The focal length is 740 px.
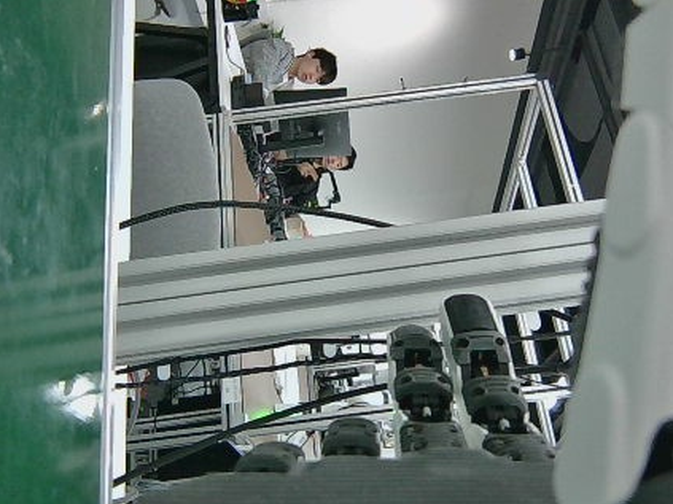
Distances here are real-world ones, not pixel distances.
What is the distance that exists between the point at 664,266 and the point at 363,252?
16.58 inches

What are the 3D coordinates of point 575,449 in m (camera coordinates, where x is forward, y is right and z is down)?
(0.105, 0.034, 0.028)

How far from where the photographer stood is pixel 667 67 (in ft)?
0.657

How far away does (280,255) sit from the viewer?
1.894 feet

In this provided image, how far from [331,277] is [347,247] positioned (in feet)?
0.089

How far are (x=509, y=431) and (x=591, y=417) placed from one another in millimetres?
124

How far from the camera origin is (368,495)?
0.393 ft

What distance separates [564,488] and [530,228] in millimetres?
534

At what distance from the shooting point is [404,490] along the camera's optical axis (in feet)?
0.395

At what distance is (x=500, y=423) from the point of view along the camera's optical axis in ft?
0.770

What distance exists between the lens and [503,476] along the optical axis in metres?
0.126

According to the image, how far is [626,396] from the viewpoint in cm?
18.2

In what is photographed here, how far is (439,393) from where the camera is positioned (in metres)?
0.259

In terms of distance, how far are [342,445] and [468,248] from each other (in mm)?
422

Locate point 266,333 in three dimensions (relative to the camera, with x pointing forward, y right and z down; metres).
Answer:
(0.579, -0.055, 0.064)

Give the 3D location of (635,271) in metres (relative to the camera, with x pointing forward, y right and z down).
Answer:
(0.190, 0.078, 0.005)

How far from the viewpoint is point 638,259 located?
0.190 m
